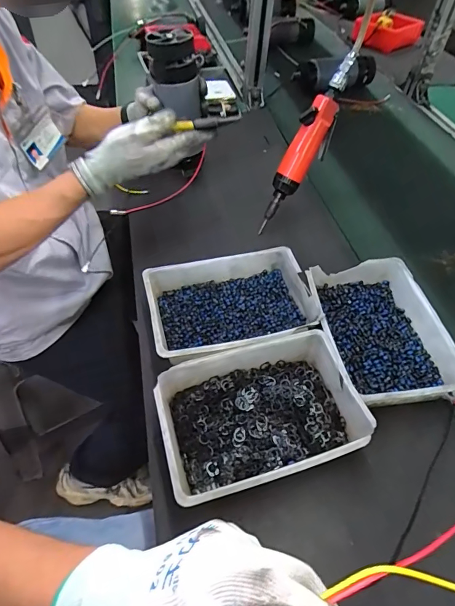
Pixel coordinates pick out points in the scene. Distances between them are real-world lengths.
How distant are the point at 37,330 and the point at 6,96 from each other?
1.234 ft

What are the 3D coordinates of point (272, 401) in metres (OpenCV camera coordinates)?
(0.050, 0.110, 0.446)

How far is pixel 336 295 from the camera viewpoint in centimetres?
56.5

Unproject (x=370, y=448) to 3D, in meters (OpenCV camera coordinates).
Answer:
(0.155, 0.158, 0.433)

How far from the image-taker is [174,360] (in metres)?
0.441

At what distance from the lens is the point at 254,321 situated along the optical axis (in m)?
0.529

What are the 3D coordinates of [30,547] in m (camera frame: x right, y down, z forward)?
(-0.143, 0.177, 0.290)

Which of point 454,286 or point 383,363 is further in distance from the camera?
point 454,286

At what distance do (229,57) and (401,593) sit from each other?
140.3cm

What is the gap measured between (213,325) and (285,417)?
155mm

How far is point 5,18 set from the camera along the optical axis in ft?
2.300

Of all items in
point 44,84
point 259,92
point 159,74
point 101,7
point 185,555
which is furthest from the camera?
point 101,7

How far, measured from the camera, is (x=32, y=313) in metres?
0.699

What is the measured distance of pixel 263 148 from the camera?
890 millimetres

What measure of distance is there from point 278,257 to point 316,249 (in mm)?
204

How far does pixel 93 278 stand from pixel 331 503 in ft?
1.955

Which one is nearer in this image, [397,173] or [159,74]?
[159,74]

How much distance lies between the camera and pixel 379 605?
333 mm

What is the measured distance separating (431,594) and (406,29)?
1607 millimetres

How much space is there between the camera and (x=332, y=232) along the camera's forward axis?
77.6 centimetres

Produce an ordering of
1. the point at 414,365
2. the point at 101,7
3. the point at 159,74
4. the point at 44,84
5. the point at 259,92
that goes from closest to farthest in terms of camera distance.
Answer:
the point at 414,365 → the point at 159,74 → the point at 44,84 → the point at 259,92 → the point at 101,7

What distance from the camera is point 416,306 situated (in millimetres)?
537

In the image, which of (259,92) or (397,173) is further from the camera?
(259,92)
